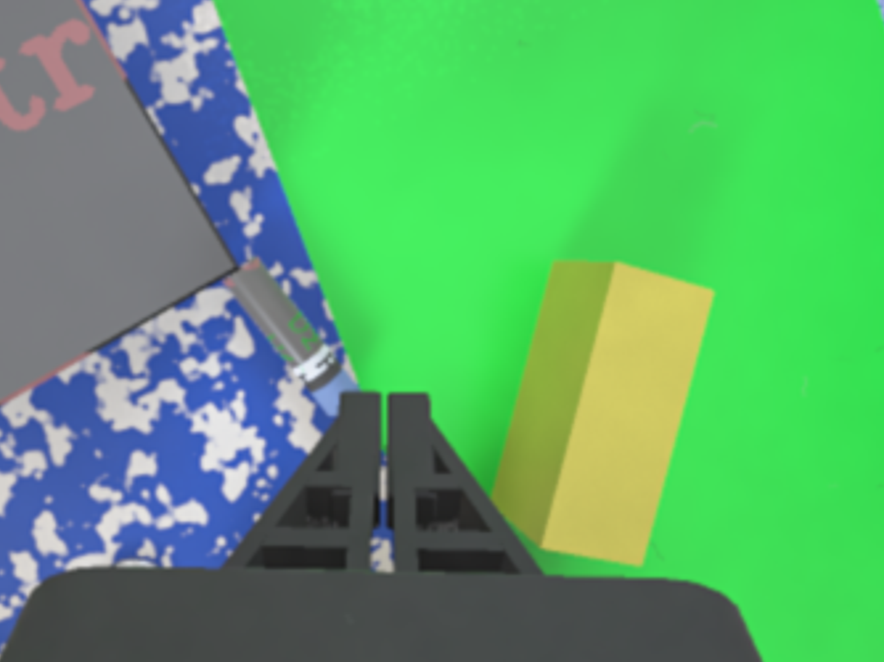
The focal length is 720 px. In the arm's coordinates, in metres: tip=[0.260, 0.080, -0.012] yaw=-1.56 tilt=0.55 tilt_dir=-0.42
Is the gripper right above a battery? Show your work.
Battery: at (289, 334)
Going straight down, the gripper lands at: (347, 376)
Gap right in the image ≈ -0.015 m
Gap up in the image ≈ 0.011 m
Image right, in the arm's axes = (cos(yaw), sin(yaw)) = (cos(-1.56), sin(-1.56)) = (0.011, -1.000)
Image up, in the arm's axes = (-sin(yaw), cos(yaw)) = (1.000, 0.011)
Move = gap right × image right + gap up × image up = -0.015 × (0.011, -1.000) + 0.011 × (1.000, 0.011) = (0.011, 0.015) m
New position = tip + move = (0.260, 0.080) + (0.011, 0.015) = (0.271, 0.095) m
Distance to move = √(0.011² + 0.015²) = 0.019 m
Lined up (within 0.02 m)? 0.019 < 0.02, so yes
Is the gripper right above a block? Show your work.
Block: at (599, 409)
Going straight down, the gripper lands at: (347, 376)
Gap right in the image ≈ 0.058 m
Gap up in the image ≈ -0.006 m
Image right, in the arm's axes = (cos(yaw), sin(yaw)) = (cos(-1.56), sin(-1.56)) = (0.011, -1.000)
Image up, in the arm's axes = (-sin(yaw), cos(yaw)) = (1.000, 0.011)
Move = gap right × image right + gap up × image up = 0.058 × (0.011, -1.000) + (-0.006) × (1.000, 0.011) = (-0.005, -0.058) m
New position = tip + move = (0.260, 0.080) + (-0.005, -0.058) = (0.255, 0.022) m
Distance to move = √((-0.005)² + (-0.058)²) = 0.058 m
Lined up (within 0.02 m)? 0.058 ≥ 0.02, so no
